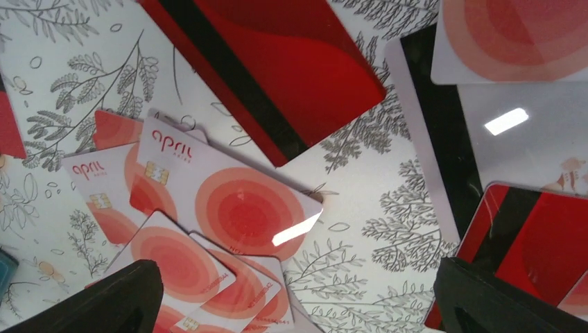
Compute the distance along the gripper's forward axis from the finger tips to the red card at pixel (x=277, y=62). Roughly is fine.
Approximately 4 centimetres.

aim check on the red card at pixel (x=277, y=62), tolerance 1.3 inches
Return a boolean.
False

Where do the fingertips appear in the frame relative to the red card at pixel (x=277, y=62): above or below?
Below.

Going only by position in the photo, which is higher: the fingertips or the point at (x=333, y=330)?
The fingertips.

